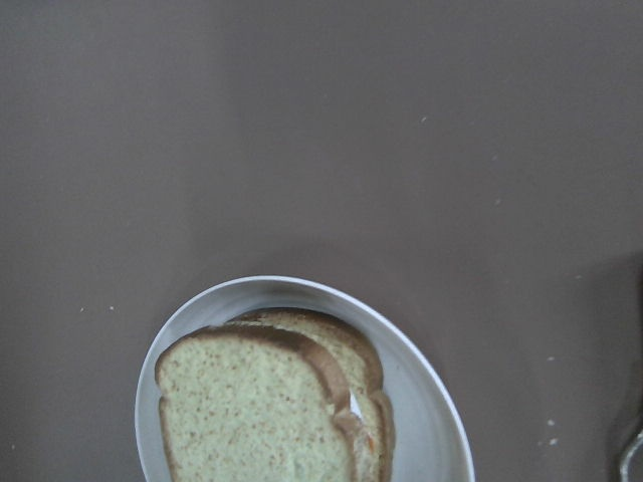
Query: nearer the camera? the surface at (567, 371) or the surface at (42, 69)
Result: The surface at (567, 371)
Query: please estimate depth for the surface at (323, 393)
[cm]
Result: 21.8 cm
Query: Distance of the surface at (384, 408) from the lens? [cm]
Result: 23.7 cm
